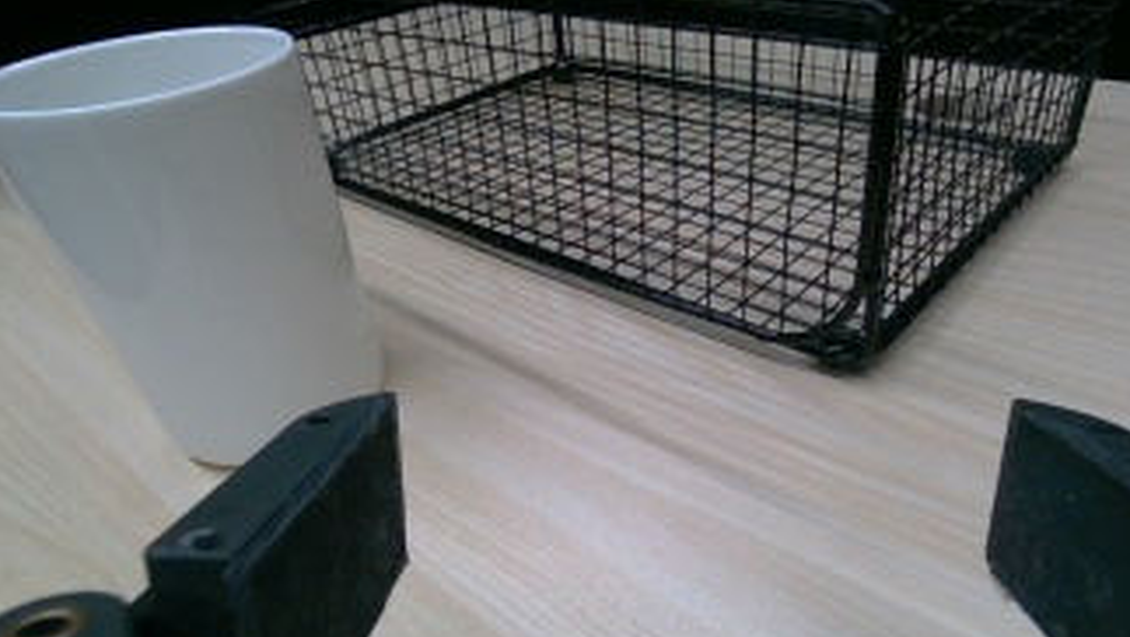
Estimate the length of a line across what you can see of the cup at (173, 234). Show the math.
Actual size ~ 6.4 cm
Edge pixels: (80, 285), (324, 154)
Size in pixels = sqrt((324 - 80)**2 + (285 - 154)**2) = 277 px
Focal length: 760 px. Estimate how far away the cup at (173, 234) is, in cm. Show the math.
Distance from the camera = focal length * actual size / size in pixels = 760 * 6.4 / 277 = 17.6 cm
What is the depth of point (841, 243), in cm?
29.2
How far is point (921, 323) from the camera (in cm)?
25.1
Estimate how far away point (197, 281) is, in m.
0.18
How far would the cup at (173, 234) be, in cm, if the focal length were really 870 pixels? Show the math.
Distance from the camera = focal length * actual size / size in pixels = 870 * 6.4 / 277 = 20.1 cm
